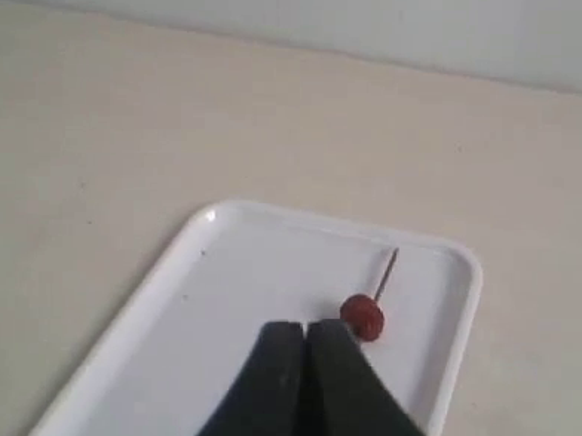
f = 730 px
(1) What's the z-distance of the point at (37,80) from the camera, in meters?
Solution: 0.663 meters or so.
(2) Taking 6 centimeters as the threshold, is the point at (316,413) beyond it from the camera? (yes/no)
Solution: yes
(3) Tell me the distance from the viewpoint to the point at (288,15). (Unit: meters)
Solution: Looks like 0.629 meters.
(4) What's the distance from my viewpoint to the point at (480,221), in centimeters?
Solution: 46.4 centimeters or so.
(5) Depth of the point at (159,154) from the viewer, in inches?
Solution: The depth is 22.0 inches.
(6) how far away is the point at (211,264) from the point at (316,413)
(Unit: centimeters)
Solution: I'd say 37.2 centimeters.
